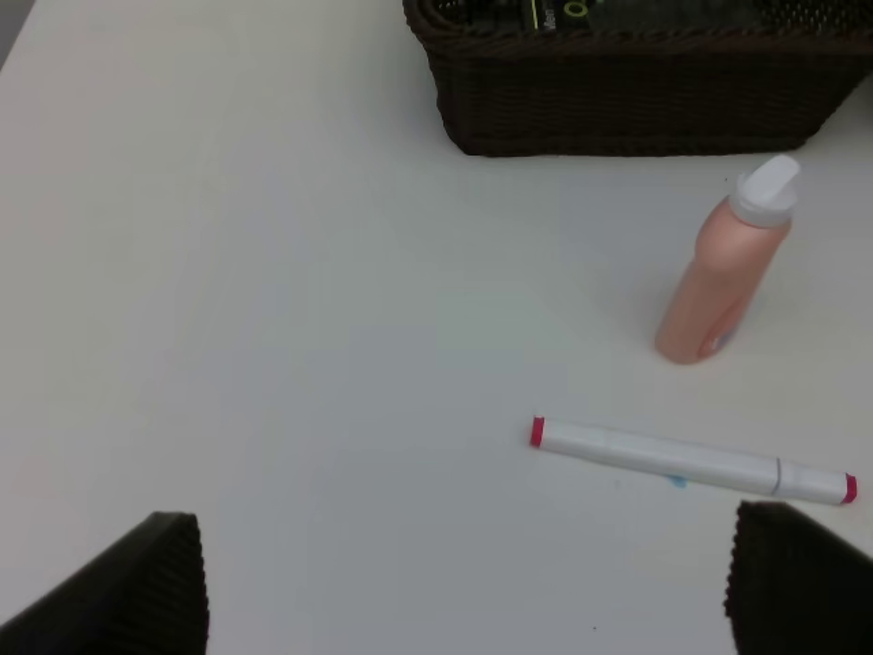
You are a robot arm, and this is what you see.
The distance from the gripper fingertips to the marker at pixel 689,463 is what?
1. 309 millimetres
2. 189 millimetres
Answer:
1.
